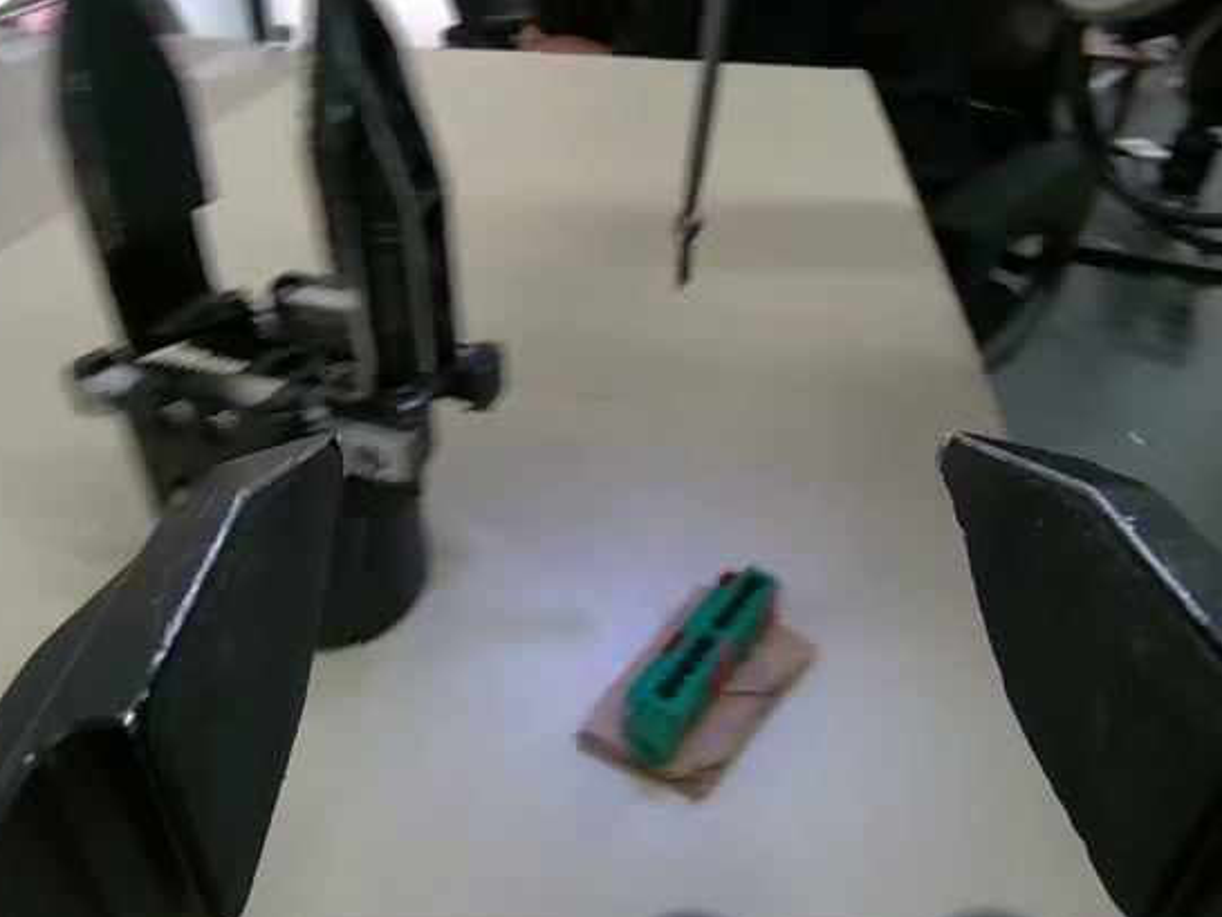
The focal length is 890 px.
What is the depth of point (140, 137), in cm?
16.7
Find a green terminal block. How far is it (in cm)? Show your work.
Location: (682, 680)
Opposite edges: (669, 642), (722, 683)
Size in pixels = √((722 − 669)² + (683 − 642)²) = 67 px
Physical size ≈ 1.3 cm
Depth = focal length × physical size / size in pixels = 890 × 1.3 / 67 = 17.3 cm
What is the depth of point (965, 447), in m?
0.097
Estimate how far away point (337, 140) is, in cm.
13.9
